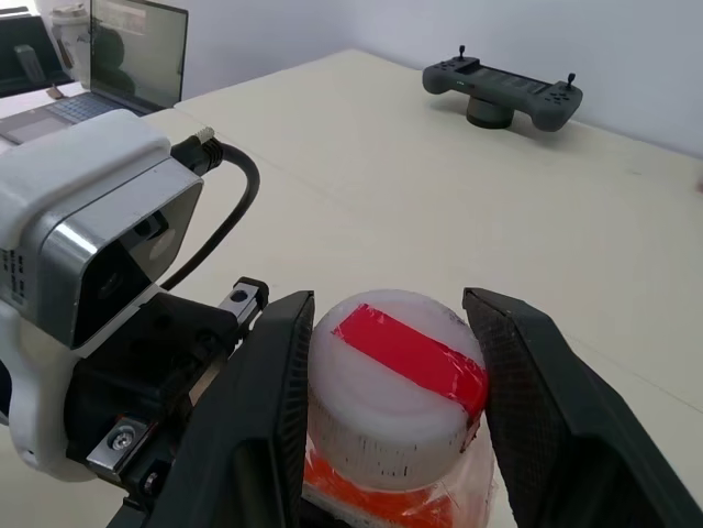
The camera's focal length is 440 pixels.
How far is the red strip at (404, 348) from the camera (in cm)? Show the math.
True size ≈ 3.1 cm
Edges: (351, 315), (486, 398)
Size in the image = √((486 − 351)² + (398 − 315)²) = 158 px
Distance = focal length × true size / size in the image = 440 × 3.1 / 158 = 8.6 cm
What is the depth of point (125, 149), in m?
0.104
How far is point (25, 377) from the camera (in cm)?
11.7
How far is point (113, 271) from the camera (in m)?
0.104
